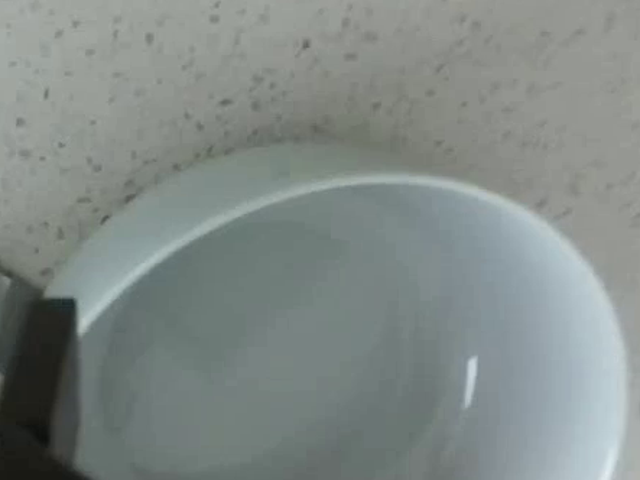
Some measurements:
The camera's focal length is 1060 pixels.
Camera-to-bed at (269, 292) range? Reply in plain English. This photo doesn't show any bed.
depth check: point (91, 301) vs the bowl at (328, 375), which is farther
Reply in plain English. The farther one is the bowl at (328, 375).
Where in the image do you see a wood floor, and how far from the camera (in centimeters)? This image doesn't seem to have a wood floor in it.
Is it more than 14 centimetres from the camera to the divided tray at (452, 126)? There isn't a divided tray in this view.
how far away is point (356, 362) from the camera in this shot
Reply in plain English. It's 34.4 centimetres away.
